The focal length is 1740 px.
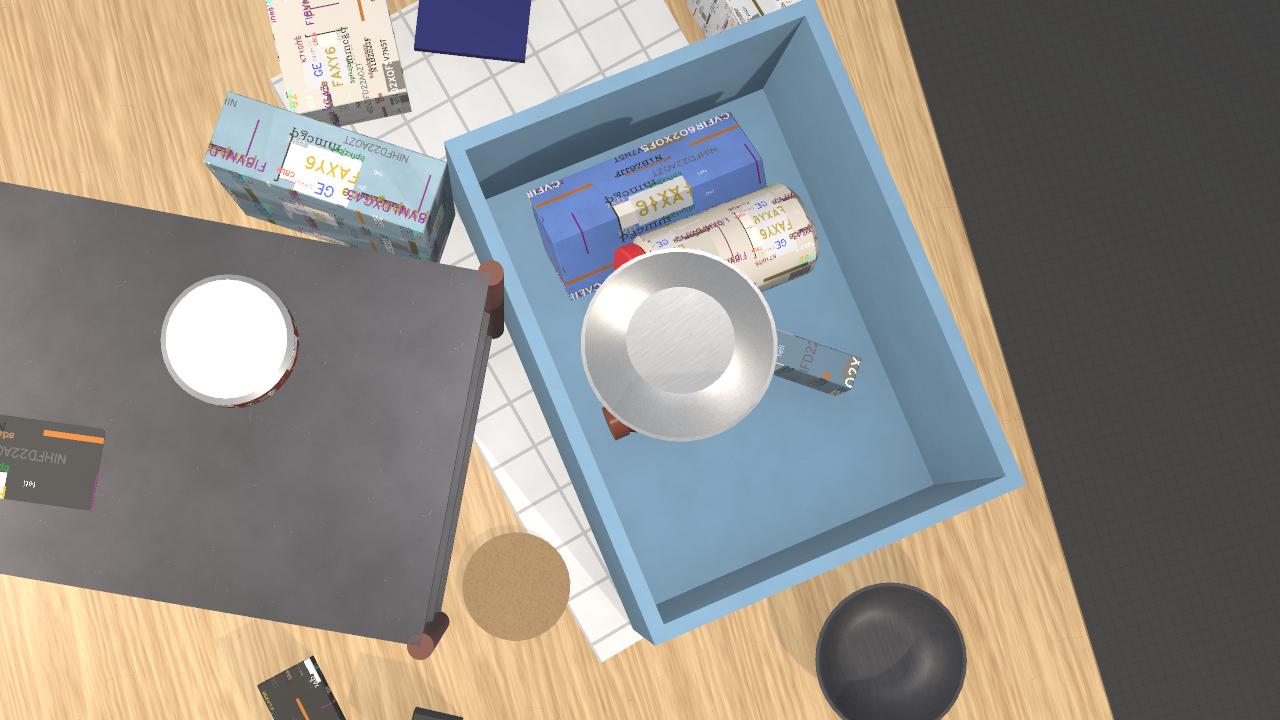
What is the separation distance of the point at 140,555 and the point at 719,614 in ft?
1.340

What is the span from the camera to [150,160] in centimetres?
148.2

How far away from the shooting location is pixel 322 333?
1.157 m

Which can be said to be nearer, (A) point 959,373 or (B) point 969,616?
(A) point 959,373

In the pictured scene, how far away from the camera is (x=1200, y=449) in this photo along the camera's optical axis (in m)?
2.294

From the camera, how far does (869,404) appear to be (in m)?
1.505

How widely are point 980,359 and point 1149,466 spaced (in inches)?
34.01

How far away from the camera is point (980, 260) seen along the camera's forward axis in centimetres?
229.7

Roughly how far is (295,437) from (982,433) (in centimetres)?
50.8

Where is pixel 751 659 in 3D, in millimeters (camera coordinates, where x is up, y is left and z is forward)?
(-255, -95, 1479)

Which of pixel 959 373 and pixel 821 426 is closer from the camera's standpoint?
pixel 959 373

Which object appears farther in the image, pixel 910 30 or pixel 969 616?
pixel 910 30

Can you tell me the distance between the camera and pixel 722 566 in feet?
4.859

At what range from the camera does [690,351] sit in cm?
136.0

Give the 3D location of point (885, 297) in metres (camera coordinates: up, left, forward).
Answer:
(0.051, -0.200, 1.411)

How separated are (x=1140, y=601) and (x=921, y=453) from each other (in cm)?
90.1

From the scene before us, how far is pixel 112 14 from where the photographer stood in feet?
4.894
